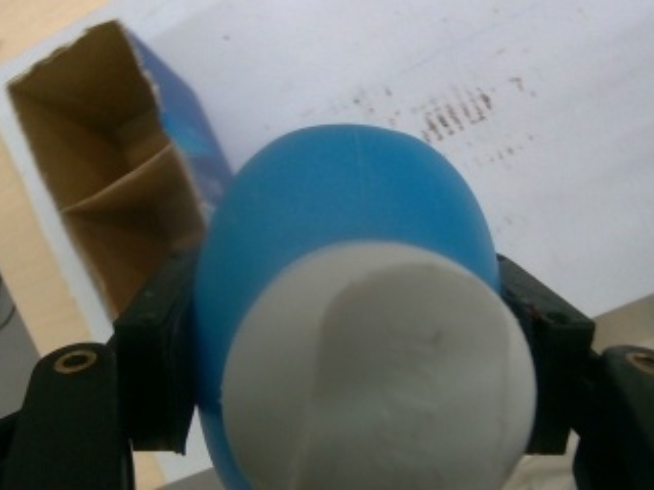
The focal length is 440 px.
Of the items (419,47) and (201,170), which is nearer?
(201,170)

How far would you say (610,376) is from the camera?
69mm

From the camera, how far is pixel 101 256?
31.8 cm

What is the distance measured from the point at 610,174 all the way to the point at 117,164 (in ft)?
1.58

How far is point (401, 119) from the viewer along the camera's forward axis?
0.45 m

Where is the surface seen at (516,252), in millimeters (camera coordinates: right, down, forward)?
(185, 7, 455)

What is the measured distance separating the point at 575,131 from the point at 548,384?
1.449 ft

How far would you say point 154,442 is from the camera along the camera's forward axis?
0.07m

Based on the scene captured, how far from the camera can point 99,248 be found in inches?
12.64

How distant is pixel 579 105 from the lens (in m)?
0.45

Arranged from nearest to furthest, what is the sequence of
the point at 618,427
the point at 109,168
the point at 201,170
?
the point at 618,427, the point at 201,170, the point at 109,168

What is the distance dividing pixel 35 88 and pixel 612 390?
38.2cm

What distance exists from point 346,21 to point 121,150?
0.26 meters

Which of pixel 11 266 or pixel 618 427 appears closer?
pixel 618 427

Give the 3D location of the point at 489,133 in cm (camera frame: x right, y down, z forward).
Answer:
(15.7, -10.9, 44.8)

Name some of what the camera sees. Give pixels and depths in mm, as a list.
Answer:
- white cap (375, 368): 56 mm

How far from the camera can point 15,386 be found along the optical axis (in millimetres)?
1242

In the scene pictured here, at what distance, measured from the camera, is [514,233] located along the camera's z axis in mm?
454
